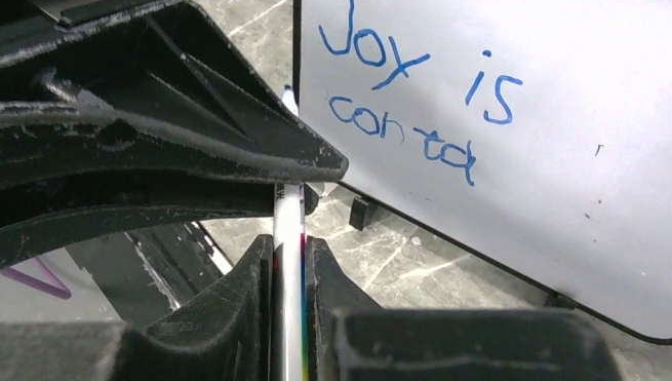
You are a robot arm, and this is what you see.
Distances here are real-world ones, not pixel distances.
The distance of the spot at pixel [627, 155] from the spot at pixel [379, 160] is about 150 mm.
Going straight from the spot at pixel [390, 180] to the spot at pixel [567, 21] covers 160 mm.
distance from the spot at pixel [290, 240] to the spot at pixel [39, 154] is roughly 73 mm
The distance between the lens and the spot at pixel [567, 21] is 204 mm.
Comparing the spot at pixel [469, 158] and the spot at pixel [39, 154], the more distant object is the spot at pixel [469, 158].
